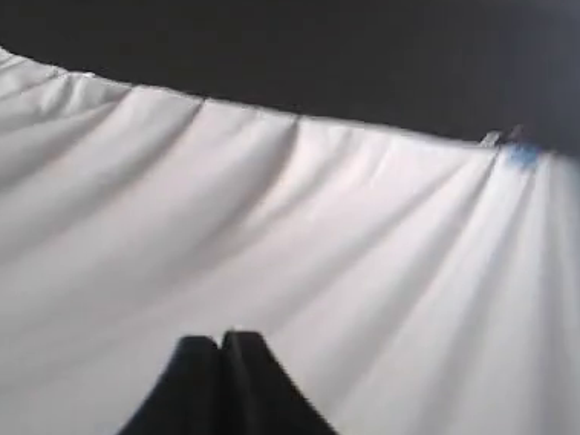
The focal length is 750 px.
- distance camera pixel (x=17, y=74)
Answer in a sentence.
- The camera sees pixel (x=17, y=74) at a depth of 108.4 cm.
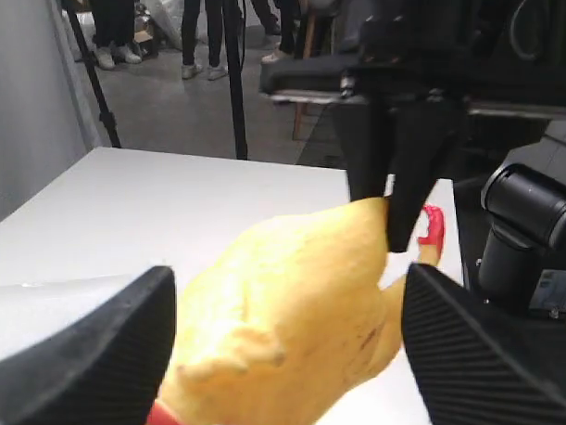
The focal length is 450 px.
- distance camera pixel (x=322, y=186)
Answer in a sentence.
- The camera sees pixel (x=322, y=186) at a depth of 78.8 cm.
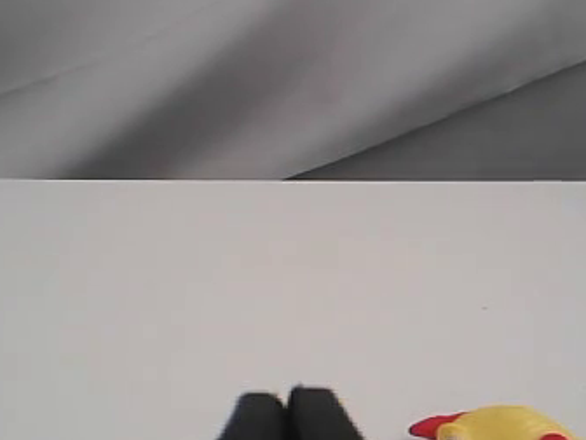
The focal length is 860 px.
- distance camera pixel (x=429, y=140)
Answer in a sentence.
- The camera sees pixel (x=429, y=140) at a depth of 84.4 cm.
